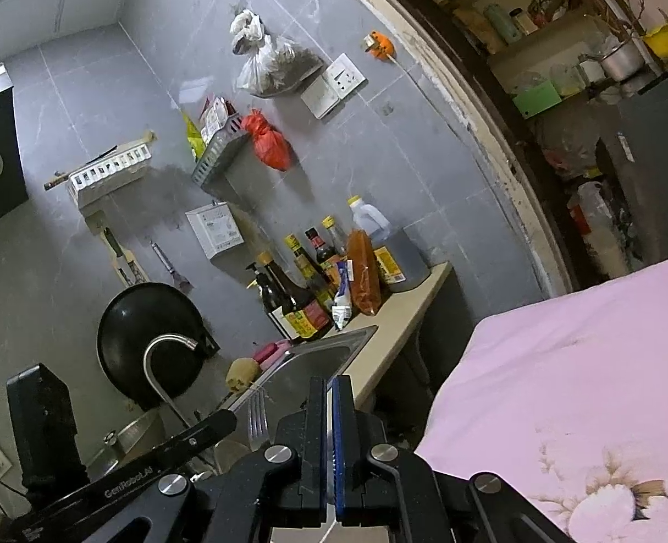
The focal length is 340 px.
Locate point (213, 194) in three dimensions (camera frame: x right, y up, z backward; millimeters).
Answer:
(-395, 260, -1053)

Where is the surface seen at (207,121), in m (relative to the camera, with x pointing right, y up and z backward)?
(-0.369, 0.453, -0.889)

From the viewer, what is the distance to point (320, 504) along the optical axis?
63 millimetres

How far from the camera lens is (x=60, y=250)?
2.248 feet

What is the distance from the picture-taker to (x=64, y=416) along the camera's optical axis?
0.168 metres

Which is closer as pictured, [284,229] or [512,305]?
[512,305]

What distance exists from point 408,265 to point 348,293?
16.6cm

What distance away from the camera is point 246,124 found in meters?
0.850

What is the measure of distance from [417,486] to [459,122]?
703 millimetres

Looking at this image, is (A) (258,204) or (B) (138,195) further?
(A) (258,204)

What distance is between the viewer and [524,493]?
19.2 centimetres

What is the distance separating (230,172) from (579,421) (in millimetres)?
1125

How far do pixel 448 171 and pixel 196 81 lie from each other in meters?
0.852

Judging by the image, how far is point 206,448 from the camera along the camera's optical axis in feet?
0.658

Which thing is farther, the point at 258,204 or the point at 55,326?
the point at 258,204

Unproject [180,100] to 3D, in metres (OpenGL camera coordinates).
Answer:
(-0.546, 0.634, -1.024)

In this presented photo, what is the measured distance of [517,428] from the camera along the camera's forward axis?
255 mm

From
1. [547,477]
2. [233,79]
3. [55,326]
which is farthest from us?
[233,79]

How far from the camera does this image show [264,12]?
682mm

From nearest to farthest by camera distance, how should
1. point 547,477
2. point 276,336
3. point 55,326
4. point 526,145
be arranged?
point 547,477 < point 55,326 < point 276,336 < point 526,145

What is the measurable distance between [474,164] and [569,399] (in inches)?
21.04

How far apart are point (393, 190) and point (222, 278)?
560 millimetres

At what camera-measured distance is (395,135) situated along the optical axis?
709mm
